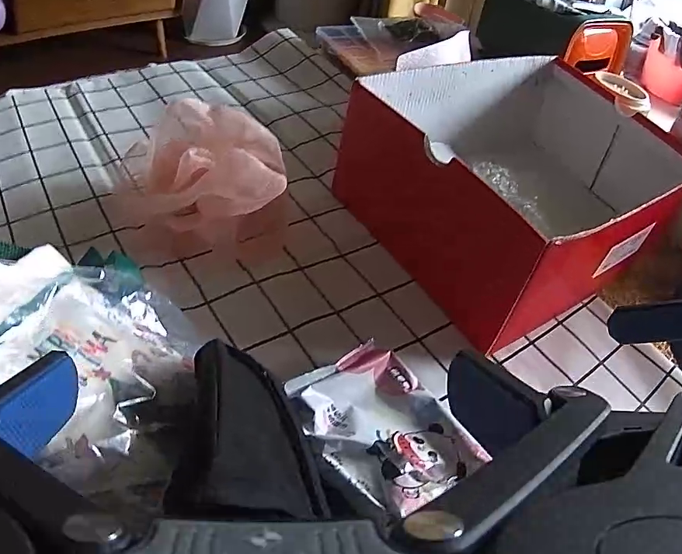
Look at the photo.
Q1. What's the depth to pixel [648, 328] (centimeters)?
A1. That's 23.2 cm.

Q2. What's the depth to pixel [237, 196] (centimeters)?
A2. That's 36.1 cm.

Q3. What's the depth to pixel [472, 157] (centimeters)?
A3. That's 56.2 cm.

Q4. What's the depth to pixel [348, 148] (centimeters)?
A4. That's 45.0 cm.

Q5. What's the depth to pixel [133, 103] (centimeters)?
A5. That's 54.3 cm.

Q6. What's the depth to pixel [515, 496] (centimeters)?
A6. That's 6.8 cm.

